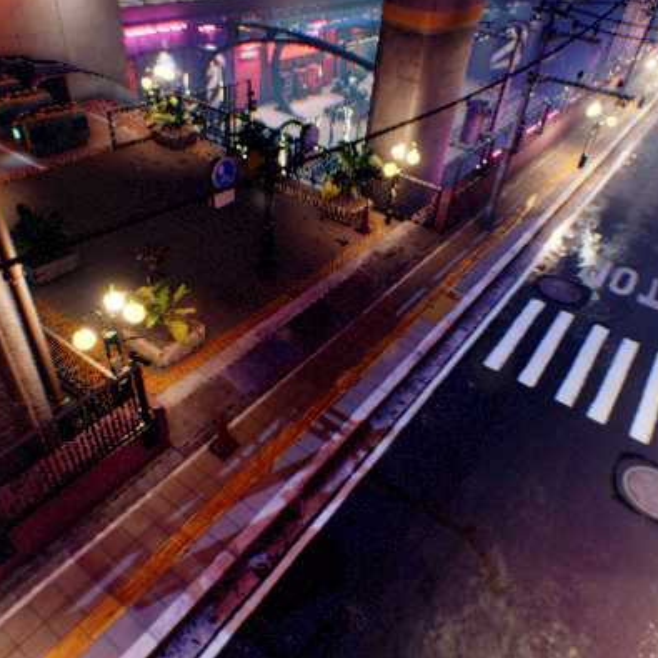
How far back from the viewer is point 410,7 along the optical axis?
1286cm

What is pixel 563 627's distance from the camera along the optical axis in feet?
23.7

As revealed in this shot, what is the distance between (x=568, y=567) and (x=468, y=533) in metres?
1.51

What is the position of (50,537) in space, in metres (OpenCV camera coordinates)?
(-3.79, 2.84, 7.21)

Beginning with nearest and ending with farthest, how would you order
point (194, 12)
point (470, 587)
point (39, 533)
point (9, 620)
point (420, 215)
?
1. point (9, 620)
2. point (39, 533)
3. point (470, 587)
4. point (420, 215)
5. point (194, 12)

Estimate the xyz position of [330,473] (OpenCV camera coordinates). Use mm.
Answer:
(30, 2413, 8803)

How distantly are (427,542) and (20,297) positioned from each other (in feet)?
22.7

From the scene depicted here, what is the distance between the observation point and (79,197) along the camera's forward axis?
1454 cm

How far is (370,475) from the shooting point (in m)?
8.87

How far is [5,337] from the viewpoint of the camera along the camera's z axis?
7.09 metres

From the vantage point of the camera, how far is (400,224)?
1501 cm

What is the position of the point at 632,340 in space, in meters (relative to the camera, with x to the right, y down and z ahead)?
(7.08, 0.28, 12.43)

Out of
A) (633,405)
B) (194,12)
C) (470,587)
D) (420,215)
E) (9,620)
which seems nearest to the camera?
(9,620)

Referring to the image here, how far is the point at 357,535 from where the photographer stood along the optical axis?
315 inches

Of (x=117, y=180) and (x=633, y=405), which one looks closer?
(x=633, y=405)

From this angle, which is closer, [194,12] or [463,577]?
[463,577]

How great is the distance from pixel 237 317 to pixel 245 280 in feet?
4.45

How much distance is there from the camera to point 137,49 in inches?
1196

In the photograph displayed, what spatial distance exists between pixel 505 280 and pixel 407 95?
547 cm

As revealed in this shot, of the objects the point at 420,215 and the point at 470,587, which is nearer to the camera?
the point at 470,587

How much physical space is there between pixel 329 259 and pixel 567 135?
1535cm

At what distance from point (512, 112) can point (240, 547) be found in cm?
4679

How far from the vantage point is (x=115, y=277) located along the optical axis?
11879mm
